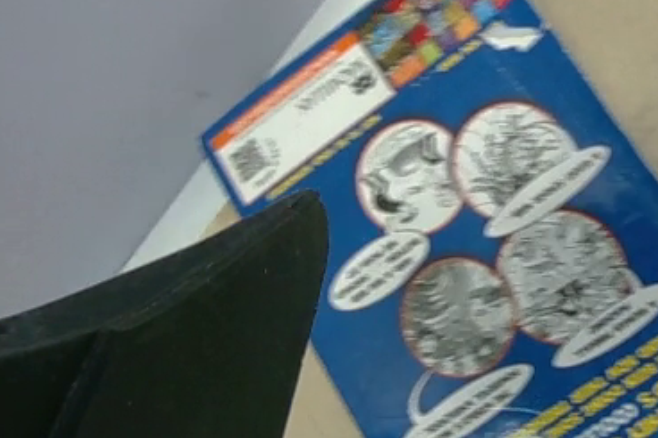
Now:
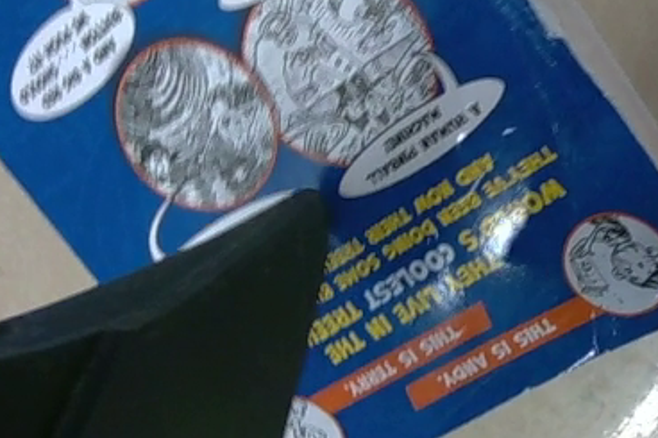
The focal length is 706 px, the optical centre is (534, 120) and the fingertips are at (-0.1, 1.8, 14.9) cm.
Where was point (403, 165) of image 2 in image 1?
[601, 344]
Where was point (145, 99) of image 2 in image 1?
[425, 296]
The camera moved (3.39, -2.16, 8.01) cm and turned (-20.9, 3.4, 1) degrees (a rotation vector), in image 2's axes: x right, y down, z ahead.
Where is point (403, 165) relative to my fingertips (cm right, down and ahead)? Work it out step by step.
In image 1: (601, 344)
Lens distortion: small
Corrected for the turn = (601, 344) rotated by (20.9, -3.4, -1) degrees = (558, 78)
Disparity in x = 558 - 403 = 155 px
Pixels from centre = 558 - 534 = 24 px
Depth = (focal length * move right - pixels from centre * move ahead) / disparity = (706 * 3.39 - 24 * 8.01) / 155 = (2393.34 - 192.24) / 155 = 2201.1 / 155 = 14.2 cm
Right of the camera = (x - centre x) * depth / focal length = (403 - 534) * 14.2 / 706 = -2.6 cm
Down from the camera = (y - centre y) * depth / focal length = (165 - 120) * 14.2 / 706 = 0.9 cm
From the fingertips = (right, down, depth) - fingertips = (-2.6, 0.9, 14.2) - (-0.1, 1.8, 14.9) = (-2.5, -0.9, -0.7) cm
Is that point where the fingertips would close? maybe
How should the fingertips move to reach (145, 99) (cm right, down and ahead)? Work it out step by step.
In image 1: (425, 296)
Lens distortion: small
Corrected for the turn = (425, 296) rotated by (20.9, -3.4, -1) degrees = (385, 37)
Disparity in x = 385 - 145 = 240 px
Pixels from centre = 385 - 534 = -149 px
Depth = (focal length * move right - pixels from centre * move ahead) / disparity = (706 * 3.39 - (-149) * 8.01) / 240 = (2393.34 - (-1193.49)) / 240 = 3586.83 / 240 = 14.9 cm
Right of the camera = (x - centre x) * depth / focal length = (145 - 534) * 14.9 / 706 = -8.2 cm
Down from the camera = (y - centre y) * depth / focal length = (99 - 120) * 14.9 / 706 = -0.4 cm
From the fingertips = (right, down, depth) - fingertips = (-8.2, -0.4, 14.9) - (-0.1, 1.8, 14.9) = (-8.1, -2.2, 0.0) cm
Is that point where the fingertips would close? no
